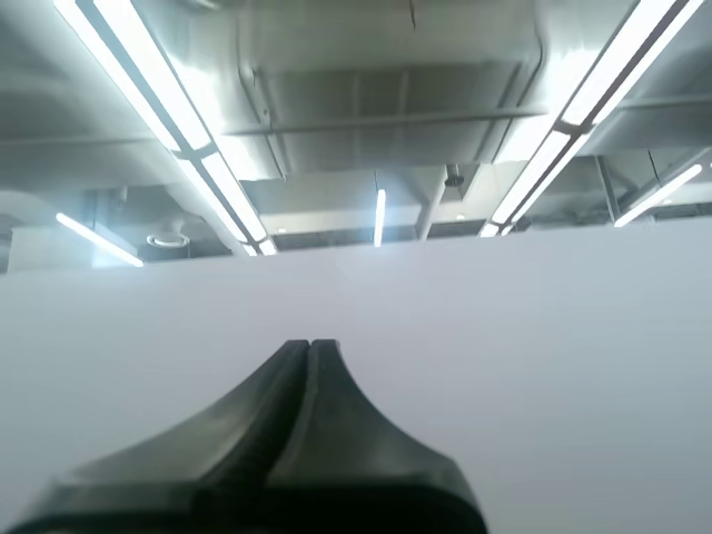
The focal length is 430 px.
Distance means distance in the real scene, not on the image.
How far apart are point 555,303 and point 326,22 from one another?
5.945 ft

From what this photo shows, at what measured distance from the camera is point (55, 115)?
6.694ft

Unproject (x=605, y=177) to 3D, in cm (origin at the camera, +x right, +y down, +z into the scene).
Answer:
(240.4, -88.0, 427.0)

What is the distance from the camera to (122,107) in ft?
6.599

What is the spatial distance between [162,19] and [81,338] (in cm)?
186.0

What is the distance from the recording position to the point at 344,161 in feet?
8.657

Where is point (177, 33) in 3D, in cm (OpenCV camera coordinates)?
(-83.4, -103.8, 191.4)

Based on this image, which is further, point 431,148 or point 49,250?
point 49,250

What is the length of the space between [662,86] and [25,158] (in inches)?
131.78

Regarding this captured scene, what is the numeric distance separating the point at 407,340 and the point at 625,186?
4679mm

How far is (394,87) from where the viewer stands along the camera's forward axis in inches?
79.94

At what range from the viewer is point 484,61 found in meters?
1.906

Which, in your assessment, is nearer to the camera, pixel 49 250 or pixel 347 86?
pixel 347 86

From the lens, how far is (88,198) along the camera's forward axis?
11.175ft

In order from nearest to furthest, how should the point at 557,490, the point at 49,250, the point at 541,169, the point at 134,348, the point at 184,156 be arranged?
the point at 557,490
the point at 134,348
the point at 184,156
the point at 541,169
the point at 49,250

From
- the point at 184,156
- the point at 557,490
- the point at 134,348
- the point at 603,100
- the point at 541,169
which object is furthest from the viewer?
the point at 541,169

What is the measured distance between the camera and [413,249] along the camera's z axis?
0.486 m

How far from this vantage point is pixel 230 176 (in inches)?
94.36

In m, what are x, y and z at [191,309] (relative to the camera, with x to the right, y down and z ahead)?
(-0.185, 0.047, 0.463)

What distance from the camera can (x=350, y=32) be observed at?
1844mm

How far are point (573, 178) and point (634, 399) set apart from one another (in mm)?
4378

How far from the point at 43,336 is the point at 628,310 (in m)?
0.623
